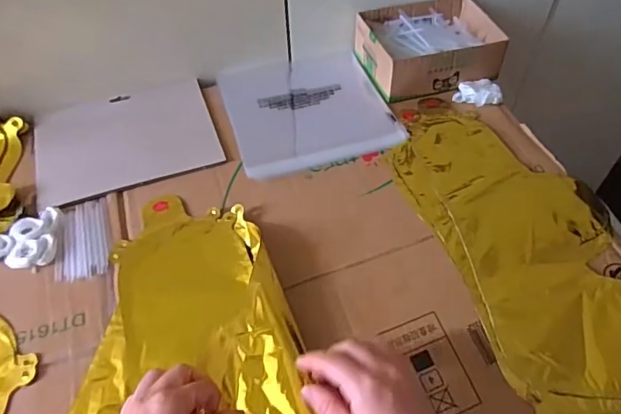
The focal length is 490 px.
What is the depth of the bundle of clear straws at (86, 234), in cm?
48.8
